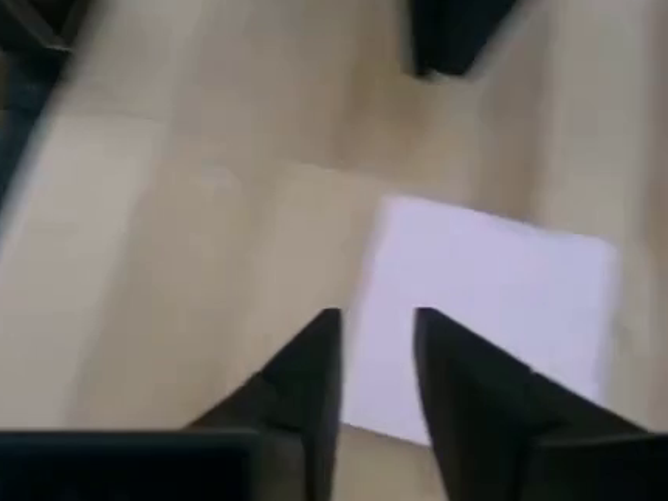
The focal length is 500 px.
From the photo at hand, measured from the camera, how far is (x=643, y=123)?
0.618ft

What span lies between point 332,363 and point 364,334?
0.085 metres

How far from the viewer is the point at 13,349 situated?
0.162 metres

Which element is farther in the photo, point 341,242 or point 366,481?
point 341,242

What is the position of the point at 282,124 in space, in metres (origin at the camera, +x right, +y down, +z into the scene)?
(-0.019, -0.046, 0.185)

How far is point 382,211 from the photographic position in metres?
0.177

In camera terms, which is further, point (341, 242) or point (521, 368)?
point (341, 242)

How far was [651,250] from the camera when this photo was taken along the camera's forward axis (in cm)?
17.4

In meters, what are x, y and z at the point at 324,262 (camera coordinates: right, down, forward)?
(-0.003, 0.004, 0.171)

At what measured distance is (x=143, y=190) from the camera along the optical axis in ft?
0.583

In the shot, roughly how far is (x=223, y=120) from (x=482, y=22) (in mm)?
95

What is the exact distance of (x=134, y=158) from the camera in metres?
0.181

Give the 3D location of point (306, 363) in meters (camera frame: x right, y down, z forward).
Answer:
(-0.004, 0.017, 0.078)

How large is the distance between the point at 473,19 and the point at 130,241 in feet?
0.433

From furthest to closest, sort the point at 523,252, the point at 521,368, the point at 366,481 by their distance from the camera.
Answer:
1. the point at 523,252
2. the point at 366,481
3. the point at 521,368

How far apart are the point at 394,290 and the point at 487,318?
0.104ft

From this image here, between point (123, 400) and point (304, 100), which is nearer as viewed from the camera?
point (123, 400)

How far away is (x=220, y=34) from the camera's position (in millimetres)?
196

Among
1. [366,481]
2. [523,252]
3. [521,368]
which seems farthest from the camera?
[523,252]

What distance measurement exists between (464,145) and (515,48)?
4.8 cm

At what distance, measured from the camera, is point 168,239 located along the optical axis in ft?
0.566

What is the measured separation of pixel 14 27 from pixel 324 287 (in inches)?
5.47

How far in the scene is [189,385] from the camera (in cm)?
16.0
